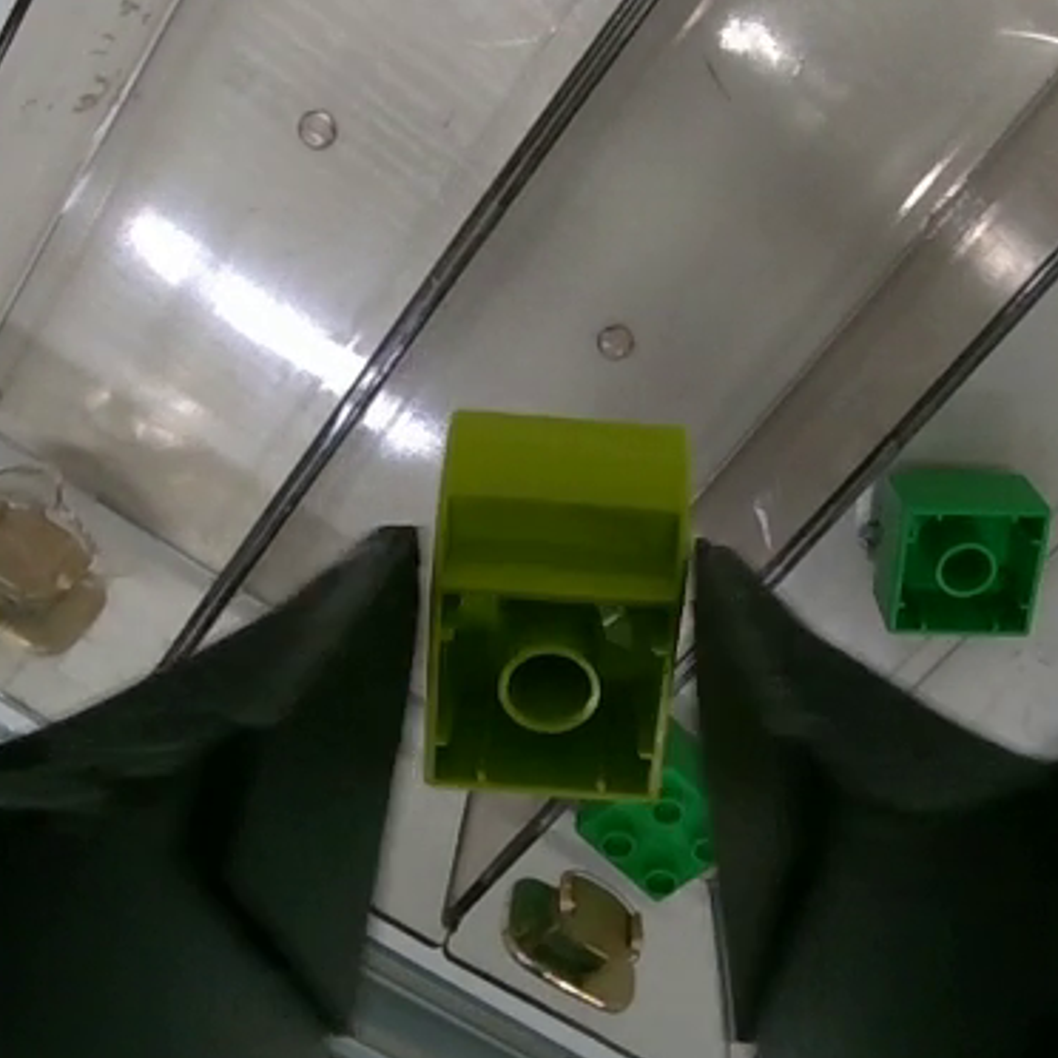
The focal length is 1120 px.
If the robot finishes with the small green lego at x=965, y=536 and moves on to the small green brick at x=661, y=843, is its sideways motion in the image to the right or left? left
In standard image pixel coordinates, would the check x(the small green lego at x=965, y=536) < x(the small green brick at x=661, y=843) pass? no
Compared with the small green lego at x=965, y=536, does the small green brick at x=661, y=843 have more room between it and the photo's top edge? yes
